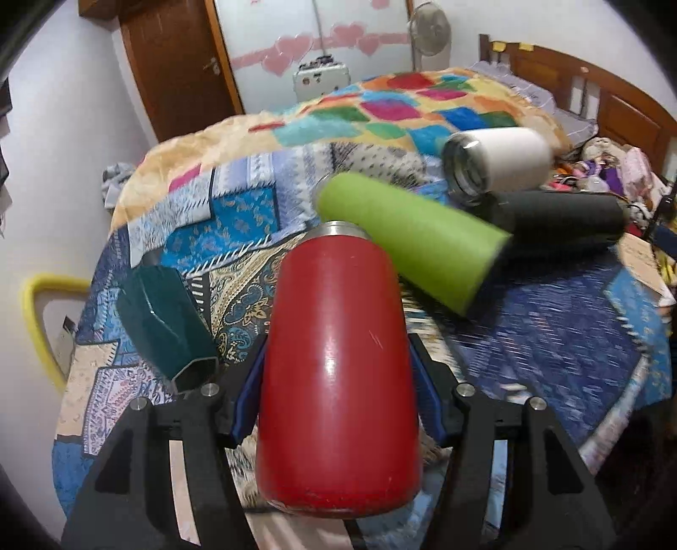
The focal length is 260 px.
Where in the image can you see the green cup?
(406, 246)

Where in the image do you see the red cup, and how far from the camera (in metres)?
[339,381], 0.074 metres

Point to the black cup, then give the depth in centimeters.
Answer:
[559, 226], 15.2 centimeters

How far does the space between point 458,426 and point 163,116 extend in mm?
2884

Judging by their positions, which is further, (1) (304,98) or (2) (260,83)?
(2) (260,83)

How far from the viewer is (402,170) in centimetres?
48.0

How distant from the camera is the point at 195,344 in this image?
0.153 m

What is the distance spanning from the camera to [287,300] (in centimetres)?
9.9

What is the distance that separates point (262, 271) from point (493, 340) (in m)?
0.208

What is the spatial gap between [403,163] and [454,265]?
0.406 metres

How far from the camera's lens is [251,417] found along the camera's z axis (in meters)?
0.076

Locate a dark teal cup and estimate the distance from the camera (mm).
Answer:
(165,322), 149 mm

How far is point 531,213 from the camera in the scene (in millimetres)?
155

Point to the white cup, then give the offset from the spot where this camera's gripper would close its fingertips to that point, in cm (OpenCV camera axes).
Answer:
[495,163], offset (15.1, -14.0, 7.2)

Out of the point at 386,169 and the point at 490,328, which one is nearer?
the point at 490,328

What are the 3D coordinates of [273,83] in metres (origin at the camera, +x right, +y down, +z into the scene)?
(-0.488, -1.409, 1.517)

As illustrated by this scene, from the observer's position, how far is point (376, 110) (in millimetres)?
615

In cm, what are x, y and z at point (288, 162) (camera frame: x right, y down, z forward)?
(-9.0, -19.5, 42.8)

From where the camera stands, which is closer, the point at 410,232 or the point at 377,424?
the point at 377,424

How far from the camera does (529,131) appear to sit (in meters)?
0.220

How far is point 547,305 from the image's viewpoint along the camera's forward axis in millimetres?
162

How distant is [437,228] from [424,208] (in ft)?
0.074
